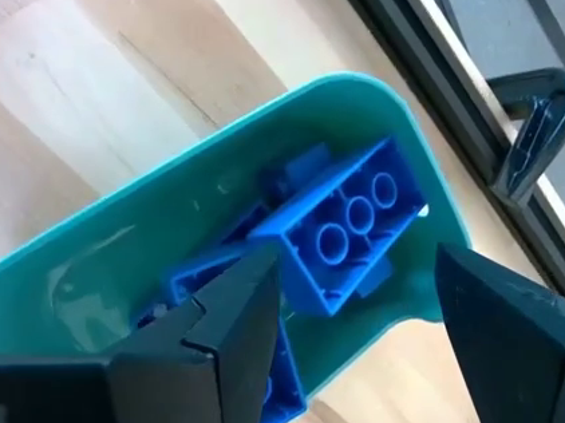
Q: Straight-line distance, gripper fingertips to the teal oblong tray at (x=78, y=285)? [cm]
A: Around 12.1cm to the teal oblong tray at (x=78, y=285).
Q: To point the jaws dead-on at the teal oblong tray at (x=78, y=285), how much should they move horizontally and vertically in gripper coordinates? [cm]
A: The gripper should go 10.6cm left and 3.6cm down.
